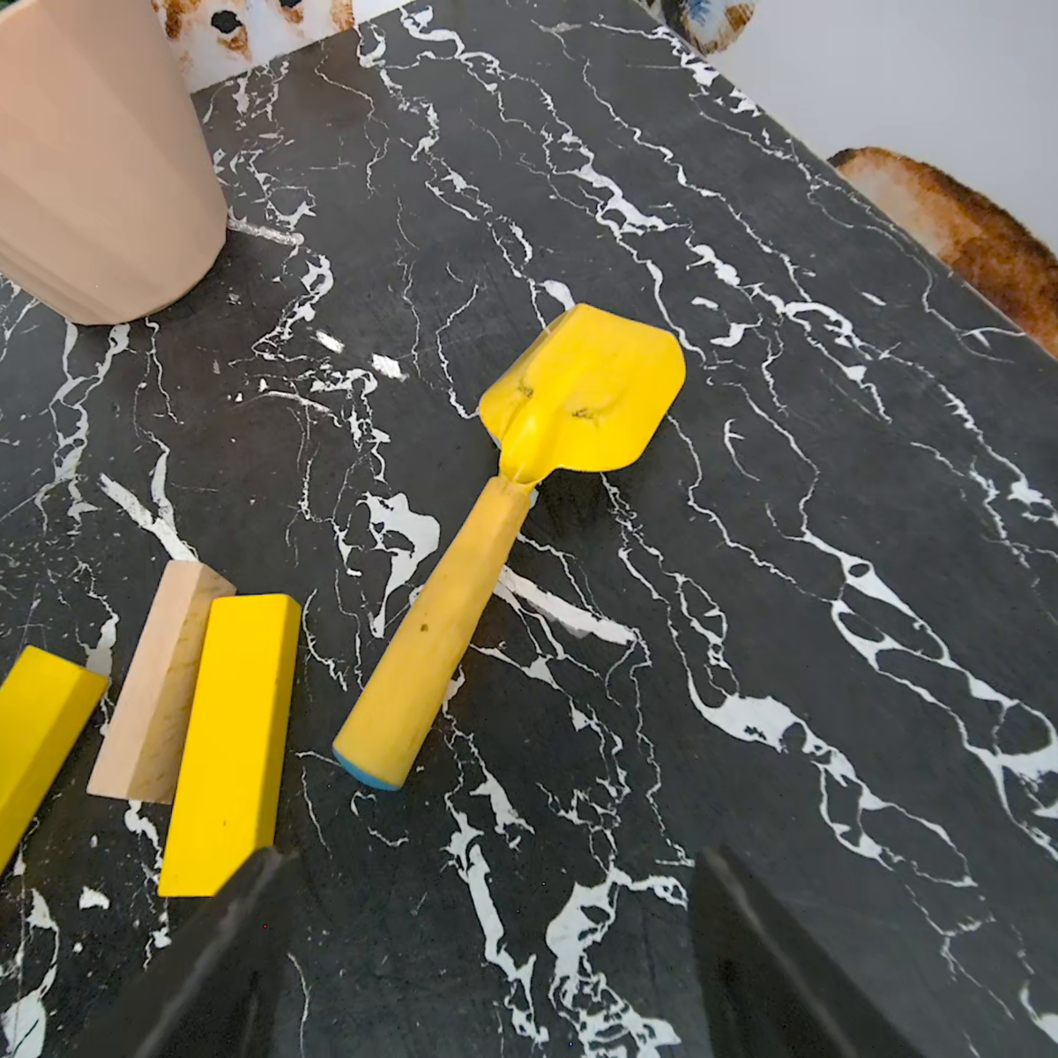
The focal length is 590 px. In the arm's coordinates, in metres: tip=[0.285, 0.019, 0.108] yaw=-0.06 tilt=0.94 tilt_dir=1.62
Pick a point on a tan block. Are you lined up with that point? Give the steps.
Tan block: at (162, 682)
Where the gripper would land if lowered straight down: (541, 869)
Offset right in the picture ≈ -0.125 m
Offset up in the picture ≈ 0.050 m
Picture right, in the arm's axes = (cos(yaw), sin(yaw)) = (cos(-0.06), sin(-0.06)) = (0.998, -0.060)
Picture up, in the arm's axes = (-sin(yaw), cos(yaw)) = (0.060, 0.998)
Move = offset right × picture right + offset up × picture up = -0.125 × (0.998, -0.060) + 0.050 × (0.060, 0.998) = (-0.122, 0.057) m
Goal = tip + move = (0.285, 0.019) + (-0.122, 0.057) = (0.163, 0.076) m
Distance to move = √((-0.122)² + 0.057²) = 0.135 m
Lined up (within 0.02 m)? 0.135 ≥ 0.02, so no
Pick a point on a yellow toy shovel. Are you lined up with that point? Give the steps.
Yellow toy shovel: at (493, 549)
Where the gripper would land if lowered straight down: (541, 869)
Offset right in the picture ≈ -0.012 m
Offset up in the picture ≈ 0.088 m
Picture right, in the arm's axes = (cos(yaw), sin(yaw)) = (cos(-0.06), sin(-0.06)) = (0.998, -0.060)
Picture up, in the arm's axes = (-sin(yaw), cos(yaw)) = (0.060, 0.998)
Move = offset right × picture right + offset up × picture up = -0.012 × (0.998, -0.060) + 0.088 × (0.060, 0.998) = (-0.007, 0.089) m
Goal = tip + move = (0.285, 0.019) + (-0.007, 0.089) = (0.278, 0.108) m
Distance to move = √((-0.007)² + 0.089²) = 0.089 m
Lined up (within 0.02 m)? 0.089 ≥ 0.02, so no
